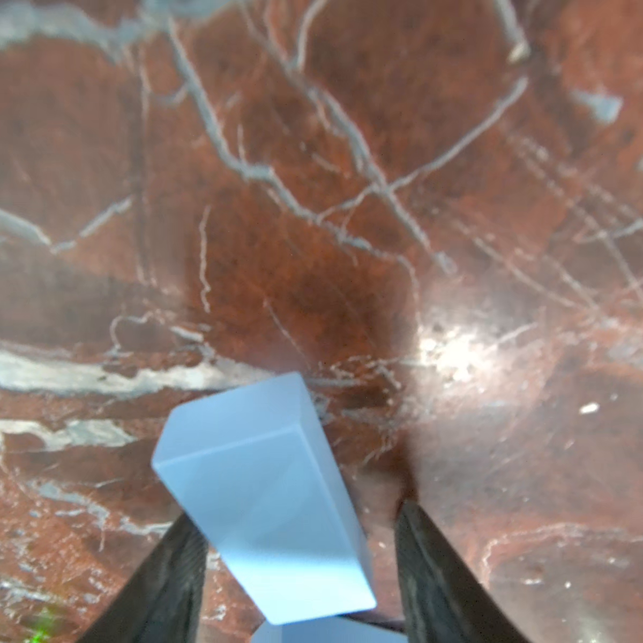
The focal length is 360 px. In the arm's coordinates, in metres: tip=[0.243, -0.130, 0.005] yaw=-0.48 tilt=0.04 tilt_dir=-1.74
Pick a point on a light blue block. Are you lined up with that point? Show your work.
Light blue block: pixel (241, 461)
Where the gripper would land: (303, 524)
Gap right in the image ≈ -0.011 m
Gap up in the image ≈ 0.039 m
Image right, in the arm's axes = (cos(yaw), sin(yaw)) = (cos(-0.48), sin(-0.48)) = (0.887, -0.462)
Image up, in the arm's axes = (-sin(yaw), cos(yaw)) = (0.462, 0.887)
Move = gap right · image right + gap up · image up = -0.011 · (0.887, -0.462) + 0.039 · (0.462, 0.887) = (0.008, 0.040) m
Goal = tip + move = (0.243, -0.130) + (0.008, 0.040) = (0.251, -0.090) m
Distance to move = √(0.008² + 0.040²) = 0.041 m
Lined up (within 0.02 m)? 0.041 ≥ 0.02, so no
